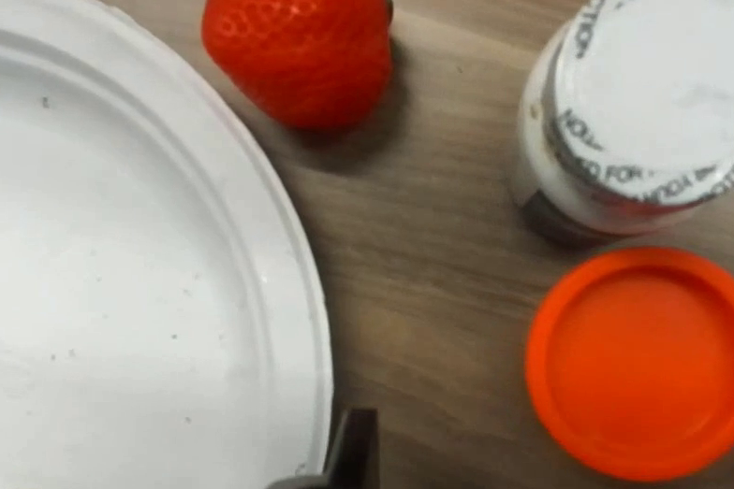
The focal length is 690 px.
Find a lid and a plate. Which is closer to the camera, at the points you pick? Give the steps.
Lid: at (650, 337), depth ≈ 14.9 cm
Plate: at (83, 354), depth ≈ 20.8 cm
Comparison: 14.9 < 20.8
Closer to the camera: lid
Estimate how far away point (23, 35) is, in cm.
18.1
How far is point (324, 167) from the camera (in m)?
0.199
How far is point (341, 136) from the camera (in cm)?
19.8
